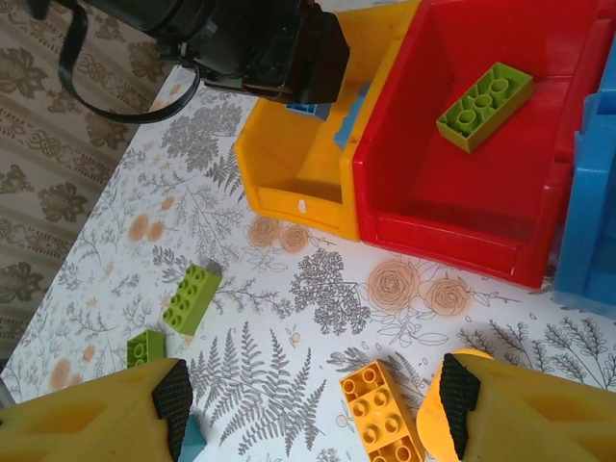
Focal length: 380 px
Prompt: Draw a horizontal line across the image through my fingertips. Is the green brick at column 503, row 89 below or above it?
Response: Above

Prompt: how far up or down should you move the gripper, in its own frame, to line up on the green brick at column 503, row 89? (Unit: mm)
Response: Up: 50 mm

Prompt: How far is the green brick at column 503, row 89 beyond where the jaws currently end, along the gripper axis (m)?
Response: 0.226 m

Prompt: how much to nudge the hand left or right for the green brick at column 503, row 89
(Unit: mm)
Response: Right: 145 mm

